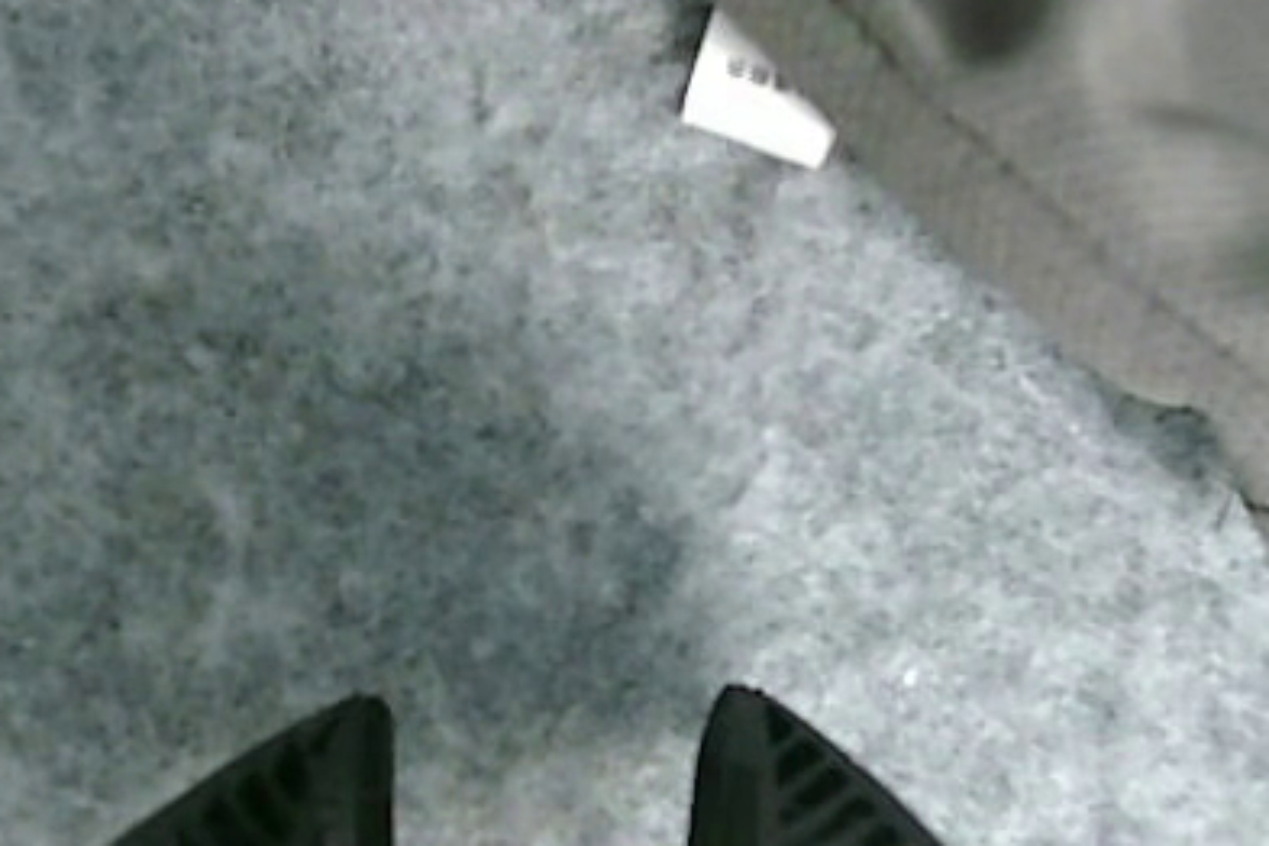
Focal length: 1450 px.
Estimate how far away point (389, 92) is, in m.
0.14
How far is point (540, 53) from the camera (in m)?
0.14
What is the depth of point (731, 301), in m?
0.14
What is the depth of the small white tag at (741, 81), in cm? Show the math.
True size ≈ 1.3 cm
Opposite edges: (696, 64), (822, 114)
Apparent size = √((822 − 696)² + (114 − 64)²) = 136 px
Distance = focal length × true size / apparent size = 1450 × 1.3 / 136 = 13.9 cm
